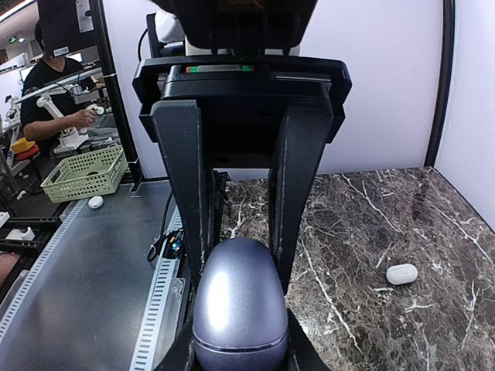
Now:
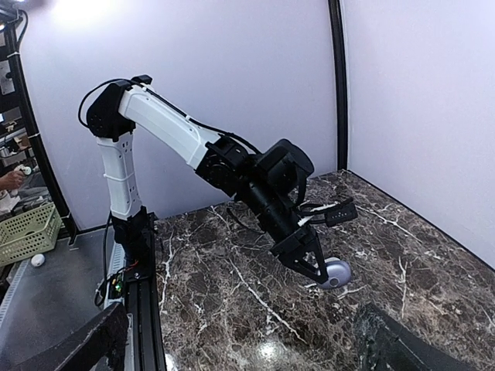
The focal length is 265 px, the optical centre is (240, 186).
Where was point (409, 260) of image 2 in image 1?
[482, 286]
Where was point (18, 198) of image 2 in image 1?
[86, 136]
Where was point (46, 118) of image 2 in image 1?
[124, 59]
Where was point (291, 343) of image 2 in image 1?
[346, 350]
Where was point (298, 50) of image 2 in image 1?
[406, 28]
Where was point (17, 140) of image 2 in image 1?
[94, 79]
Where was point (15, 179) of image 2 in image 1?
[86, 118]
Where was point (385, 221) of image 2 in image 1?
[466, 236]
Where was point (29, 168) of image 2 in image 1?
[102, 108]
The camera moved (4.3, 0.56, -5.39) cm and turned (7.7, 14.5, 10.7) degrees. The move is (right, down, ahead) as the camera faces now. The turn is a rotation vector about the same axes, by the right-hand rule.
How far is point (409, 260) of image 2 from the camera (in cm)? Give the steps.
Match in image 1: (482, 286)
Lens distortion: too large to triangulate
Depth by eye ≈ 50.1 cm
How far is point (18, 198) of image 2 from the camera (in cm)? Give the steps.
Match in image 1: (86, 136)
Lens distortion: too large to triangulate
Depth by eye ≈ 105.0 cm
